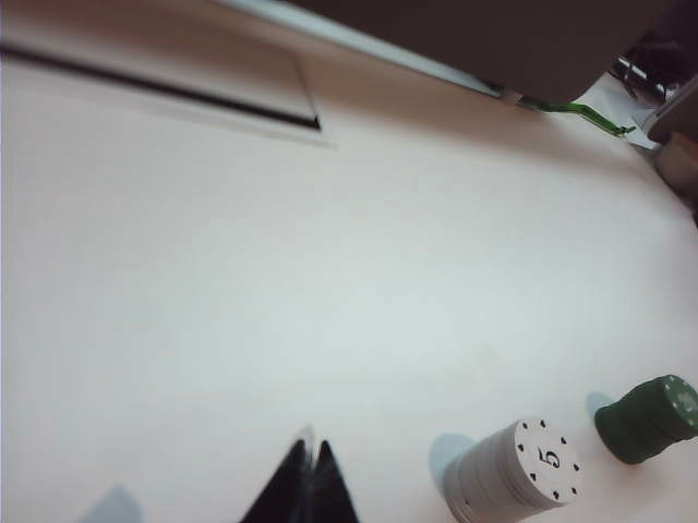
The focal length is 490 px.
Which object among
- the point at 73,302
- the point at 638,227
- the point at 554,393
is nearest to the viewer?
the point at 73,302

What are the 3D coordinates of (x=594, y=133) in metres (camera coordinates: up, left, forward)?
(0.194, -0.355, 0.746)

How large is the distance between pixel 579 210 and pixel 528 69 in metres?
0.179

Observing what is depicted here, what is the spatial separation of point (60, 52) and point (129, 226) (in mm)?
131

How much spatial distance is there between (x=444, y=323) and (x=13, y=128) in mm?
265

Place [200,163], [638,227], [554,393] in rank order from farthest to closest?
[638,227] > [554,393] > [200,163]

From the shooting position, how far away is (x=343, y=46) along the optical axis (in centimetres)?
49.2

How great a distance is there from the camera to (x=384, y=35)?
1.586 ft

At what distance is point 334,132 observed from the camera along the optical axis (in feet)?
1.296

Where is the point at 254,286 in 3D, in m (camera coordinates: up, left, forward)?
(-0.013, 0.056, 0.268)

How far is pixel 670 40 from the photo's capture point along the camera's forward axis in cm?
99.7

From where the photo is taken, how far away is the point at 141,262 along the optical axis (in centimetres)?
24.3

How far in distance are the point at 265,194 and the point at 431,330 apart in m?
0.137

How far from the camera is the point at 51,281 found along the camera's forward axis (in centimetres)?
21.7

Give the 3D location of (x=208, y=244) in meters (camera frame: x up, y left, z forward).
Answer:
(0.010, 0.081, 0.269)

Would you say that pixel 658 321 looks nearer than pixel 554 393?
No

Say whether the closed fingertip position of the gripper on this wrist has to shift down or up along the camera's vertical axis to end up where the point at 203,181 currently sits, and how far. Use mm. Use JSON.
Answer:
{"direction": "up", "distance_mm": 86}

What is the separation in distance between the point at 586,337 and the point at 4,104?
416mm

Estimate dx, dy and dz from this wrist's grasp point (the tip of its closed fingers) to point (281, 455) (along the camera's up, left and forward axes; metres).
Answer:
(-0.048, 0.025, 0.126)

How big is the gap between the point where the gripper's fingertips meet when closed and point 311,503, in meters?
0.016

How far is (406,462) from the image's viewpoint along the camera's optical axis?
24.9 cm

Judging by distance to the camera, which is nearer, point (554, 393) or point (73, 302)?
point (73, 302)

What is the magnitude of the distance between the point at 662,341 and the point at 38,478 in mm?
480

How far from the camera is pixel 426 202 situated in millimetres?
402

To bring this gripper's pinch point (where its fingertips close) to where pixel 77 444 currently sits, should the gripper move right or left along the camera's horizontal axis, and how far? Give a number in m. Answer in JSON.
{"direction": "left", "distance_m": 0.096}

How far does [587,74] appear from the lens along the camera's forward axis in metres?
0.620

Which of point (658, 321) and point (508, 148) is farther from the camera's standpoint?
point (508, 148)
